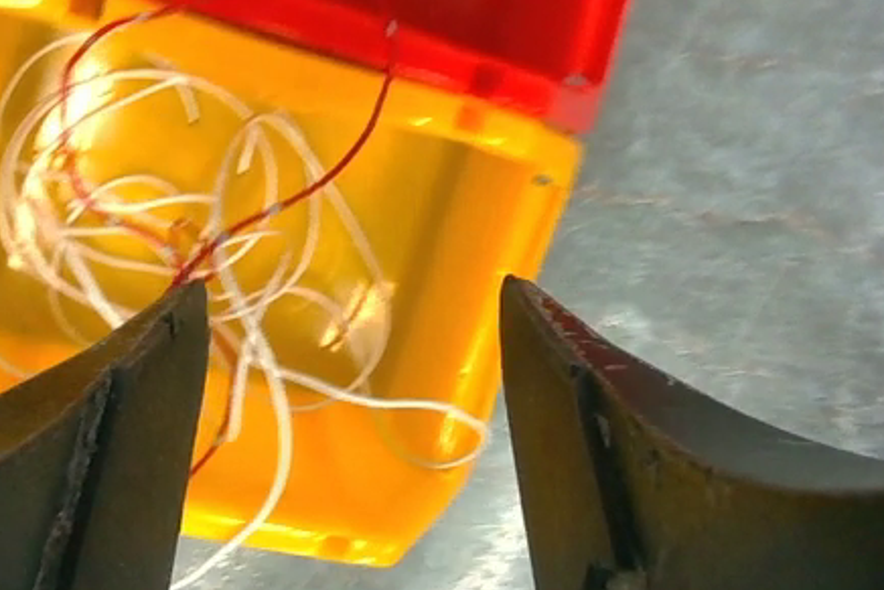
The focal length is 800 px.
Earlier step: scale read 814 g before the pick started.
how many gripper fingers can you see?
There are two gripper fingers in view.
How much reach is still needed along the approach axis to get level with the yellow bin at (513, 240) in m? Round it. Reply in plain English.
Roughly 0.06 meters.
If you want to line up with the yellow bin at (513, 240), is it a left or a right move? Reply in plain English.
Right.
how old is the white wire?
I can't tell the white wire's age from a photo.
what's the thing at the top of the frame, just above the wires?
It's a red plastic bin, only partly in view.
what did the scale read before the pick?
The scale read 814 g before the pick started.
